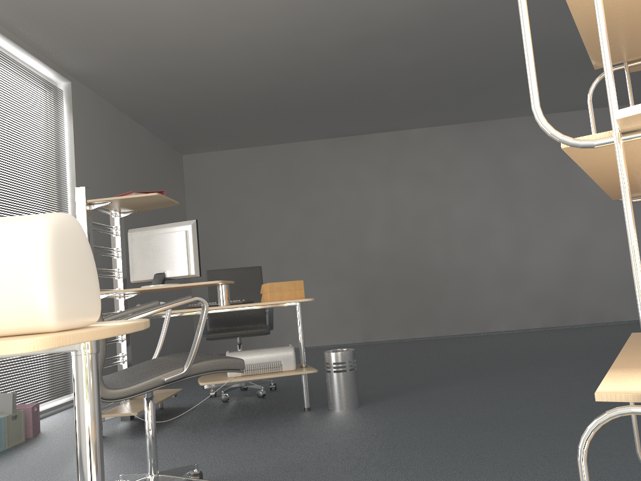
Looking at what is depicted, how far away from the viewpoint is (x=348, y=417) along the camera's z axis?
335 cm

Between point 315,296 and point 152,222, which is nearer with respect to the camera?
point 152,222

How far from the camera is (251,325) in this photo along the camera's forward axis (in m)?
4.73

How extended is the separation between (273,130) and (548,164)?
3864 mm

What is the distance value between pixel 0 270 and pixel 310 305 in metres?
7.30

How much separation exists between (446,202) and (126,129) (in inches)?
171

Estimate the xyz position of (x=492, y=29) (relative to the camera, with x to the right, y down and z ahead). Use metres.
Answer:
(1.55, -1.91, 5.02)

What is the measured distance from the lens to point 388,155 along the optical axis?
26.2 feet

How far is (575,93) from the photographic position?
7.05 m

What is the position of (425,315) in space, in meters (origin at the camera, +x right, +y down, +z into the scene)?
(1.47, 1.04, 7.75)

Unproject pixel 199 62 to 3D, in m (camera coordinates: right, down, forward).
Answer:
(-1.12, -1.66, 5.18)

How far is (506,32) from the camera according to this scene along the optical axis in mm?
5112

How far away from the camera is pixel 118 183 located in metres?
6.00

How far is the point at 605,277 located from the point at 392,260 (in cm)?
289

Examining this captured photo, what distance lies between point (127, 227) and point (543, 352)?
4.53 m

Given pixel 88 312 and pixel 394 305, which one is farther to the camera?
pixel 394 305

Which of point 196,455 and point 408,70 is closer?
point 196,455

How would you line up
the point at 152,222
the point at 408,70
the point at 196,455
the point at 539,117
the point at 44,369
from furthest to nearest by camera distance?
the point at 152,222 → the point at 408,70 → the point at 44,369 → the point at 196,455 → the point at 539,117

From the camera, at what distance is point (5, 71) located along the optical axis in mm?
4334

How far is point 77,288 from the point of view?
0.76 m

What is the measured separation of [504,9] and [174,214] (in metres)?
4.91

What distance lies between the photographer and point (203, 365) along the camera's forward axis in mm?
2031

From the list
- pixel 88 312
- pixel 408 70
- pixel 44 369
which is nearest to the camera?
pixel 88 312
